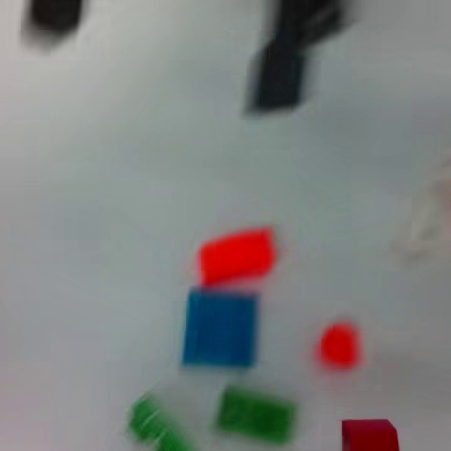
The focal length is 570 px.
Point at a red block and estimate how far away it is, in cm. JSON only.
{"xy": [242, 254], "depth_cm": 27.5}
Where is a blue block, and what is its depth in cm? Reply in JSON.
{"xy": [222, 318], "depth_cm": 26.2}
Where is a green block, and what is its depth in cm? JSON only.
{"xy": [259, 415], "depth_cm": 25.3}
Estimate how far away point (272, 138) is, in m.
0.303
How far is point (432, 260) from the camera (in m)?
0.289
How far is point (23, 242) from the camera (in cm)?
26.9
